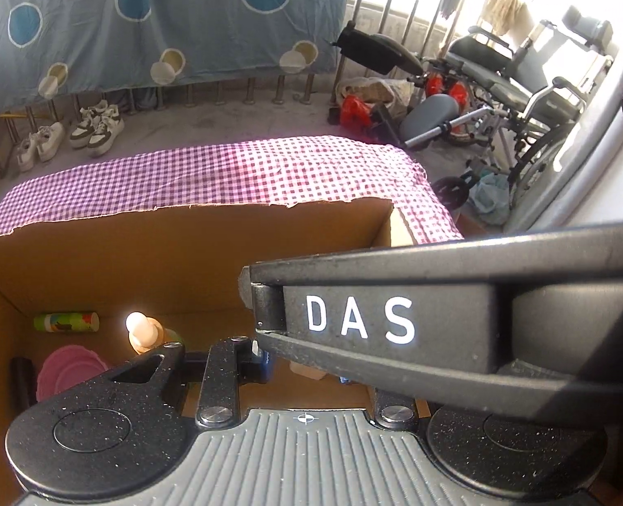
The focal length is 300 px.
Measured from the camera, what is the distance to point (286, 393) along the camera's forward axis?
0.627ft

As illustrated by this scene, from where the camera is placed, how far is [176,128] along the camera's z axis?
107.6 cm

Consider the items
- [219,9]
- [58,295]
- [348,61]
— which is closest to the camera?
[58,295]

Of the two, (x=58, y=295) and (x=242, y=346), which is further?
(x=58, y=295)

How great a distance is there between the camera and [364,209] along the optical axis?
0.162 meters

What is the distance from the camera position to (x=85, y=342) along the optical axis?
175 mm

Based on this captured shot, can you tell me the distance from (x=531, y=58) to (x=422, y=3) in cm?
55.5

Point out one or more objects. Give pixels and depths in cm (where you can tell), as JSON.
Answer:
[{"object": "pale nipple cap", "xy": [142, 330], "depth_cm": 11.6}, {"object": "purple checked cloth", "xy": [225, 173], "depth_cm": 31.1}, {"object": "green tube", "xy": [66, 322], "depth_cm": 16.9}, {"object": "wheelchair", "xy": [523, 79], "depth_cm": 92.7}, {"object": "cardboard box", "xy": [184, 238], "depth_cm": 15.0}, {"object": "pale bottle", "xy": [306, 369]}]

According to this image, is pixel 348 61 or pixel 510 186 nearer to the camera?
pixel 510 186

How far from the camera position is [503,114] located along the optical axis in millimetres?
713

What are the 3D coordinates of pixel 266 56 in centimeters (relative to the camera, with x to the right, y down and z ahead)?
(-18.1, -81.2, 106.8)

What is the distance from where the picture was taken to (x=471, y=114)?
70.7cm

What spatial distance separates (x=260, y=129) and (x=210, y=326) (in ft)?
3.568

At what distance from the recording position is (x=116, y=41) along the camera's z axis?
0.783 m

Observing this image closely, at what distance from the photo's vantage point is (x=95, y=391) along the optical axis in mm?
59

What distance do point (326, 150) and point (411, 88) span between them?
3.458 feet

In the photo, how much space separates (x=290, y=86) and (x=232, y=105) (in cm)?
28.6

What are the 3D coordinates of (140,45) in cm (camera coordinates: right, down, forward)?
(-65.6, -80.4, 84.5)
